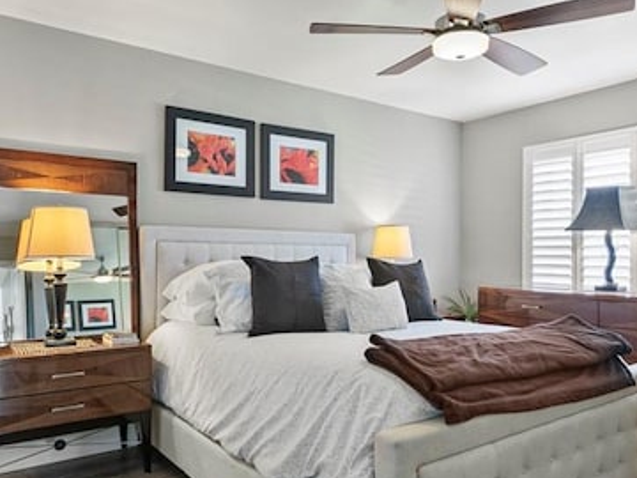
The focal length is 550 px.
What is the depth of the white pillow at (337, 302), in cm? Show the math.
Edge pixels: (345, 264), (345, 331)
Physical span ≈ 38.6 cm
Span in the image = 331 - 264 = 67 px
Distance = focal length · physical span / span in the image = 550 · 38.6 / 67 = 316.9 cm
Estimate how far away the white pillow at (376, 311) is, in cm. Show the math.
Edge pixels: (344, 307), (406, 307)
Physical span ≈ 34.9 cm
Span in the image = 406 - 344 = 62 px
Distance = focal length · physical span / span in the image = 550 · 34.9 / 62 = 309.6 cm
